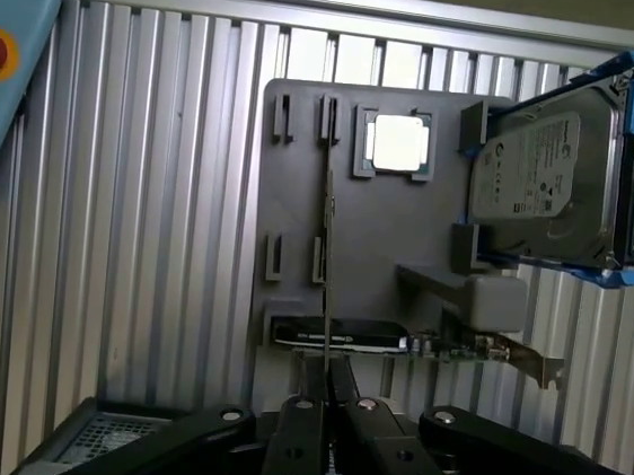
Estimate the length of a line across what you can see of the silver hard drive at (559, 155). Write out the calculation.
Physical size ≈ 10.1 cm
Edge pixels: (550, 261), (566, 90)
Size in the image = √((566 − 550)² + (261 − 90)²) = 172 px
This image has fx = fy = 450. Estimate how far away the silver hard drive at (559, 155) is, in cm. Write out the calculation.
Depth = focal length × physical size ÷ size in the image = 450 × 10.1 ÷ 172 = 26.4 cm
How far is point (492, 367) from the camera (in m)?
0.384
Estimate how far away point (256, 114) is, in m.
0.361
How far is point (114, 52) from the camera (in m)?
0.353
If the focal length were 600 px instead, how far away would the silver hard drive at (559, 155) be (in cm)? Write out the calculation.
Depth = focal length × physical size ÷ size in the image = 600 × 10.1 ÷ 172 = 35.2 cm
